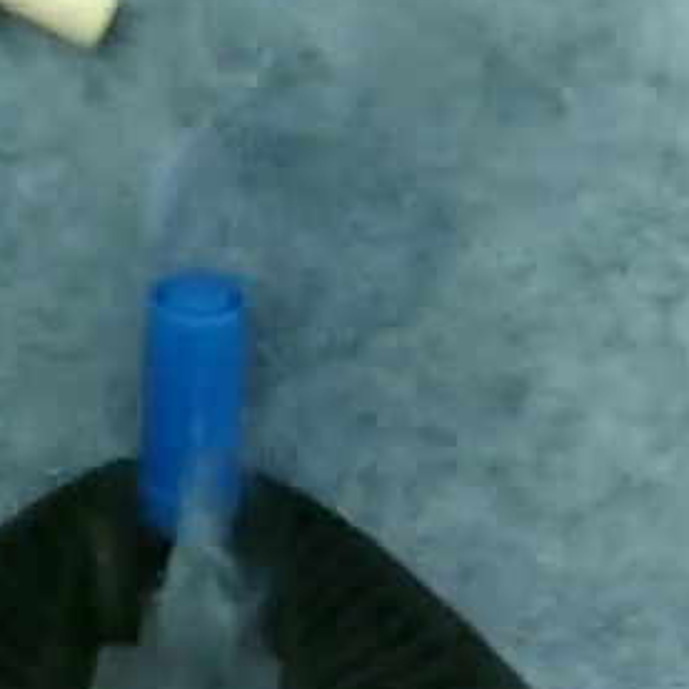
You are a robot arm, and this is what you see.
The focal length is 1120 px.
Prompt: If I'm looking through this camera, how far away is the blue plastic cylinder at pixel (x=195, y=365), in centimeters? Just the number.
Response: 10.8

